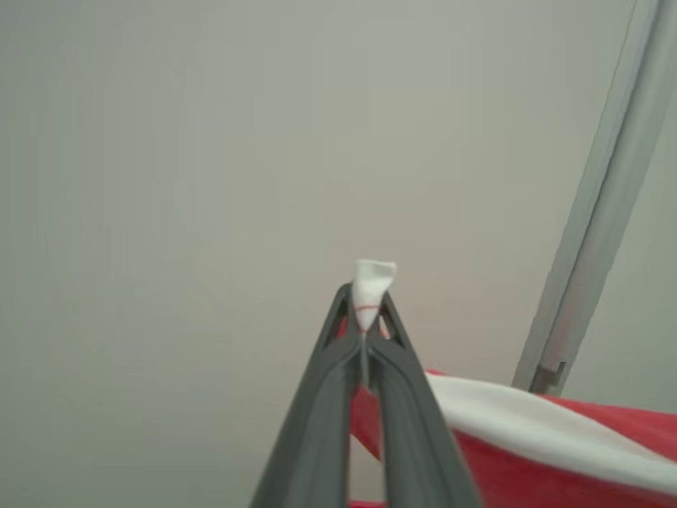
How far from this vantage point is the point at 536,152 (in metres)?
0.32

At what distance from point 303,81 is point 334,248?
150mm

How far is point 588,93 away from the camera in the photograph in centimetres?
31.4

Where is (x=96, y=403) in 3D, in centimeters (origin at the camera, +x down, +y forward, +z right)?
(15.1, 36.8, -24.5)

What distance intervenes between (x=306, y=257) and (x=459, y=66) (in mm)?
223

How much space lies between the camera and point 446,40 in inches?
11.62

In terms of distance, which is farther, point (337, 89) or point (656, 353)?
point (656, 353)

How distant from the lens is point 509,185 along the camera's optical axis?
320 mm

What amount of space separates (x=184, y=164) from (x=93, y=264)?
5.03 inches

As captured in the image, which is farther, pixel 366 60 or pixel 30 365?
pixel 30 365

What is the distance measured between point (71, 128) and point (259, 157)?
16.0 cm

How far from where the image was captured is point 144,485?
0.39 meters

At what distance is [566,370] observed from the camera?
1.207ft

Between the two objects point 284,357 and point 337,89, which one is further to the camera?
point 284,357

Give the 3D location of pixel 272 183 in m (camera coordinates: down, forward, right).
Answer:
(-0.063, 0.320, -0.060)

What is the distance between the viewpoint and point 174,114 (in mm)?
306

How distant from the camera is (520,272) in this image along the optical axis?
1.118 feet
